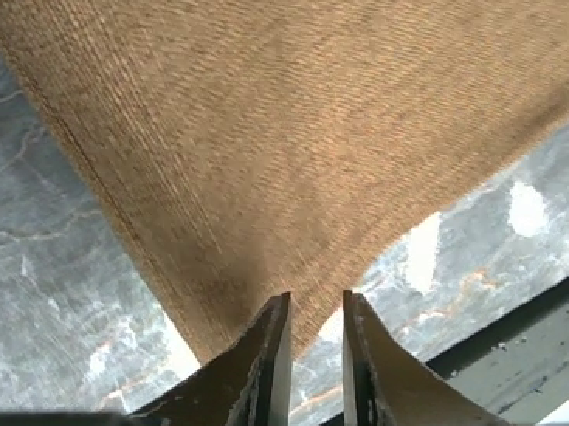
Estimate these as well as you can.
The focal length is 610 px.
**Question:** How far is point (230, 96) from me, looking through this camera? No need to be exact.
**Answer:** approx. 13 cm

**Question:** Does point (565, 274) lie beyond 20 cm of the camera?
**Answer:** yes

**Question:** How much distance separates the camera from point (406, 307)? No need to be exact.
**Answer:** approx. 23 cm

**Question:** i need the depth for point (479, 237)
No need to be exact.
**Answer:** approx. 23 cm

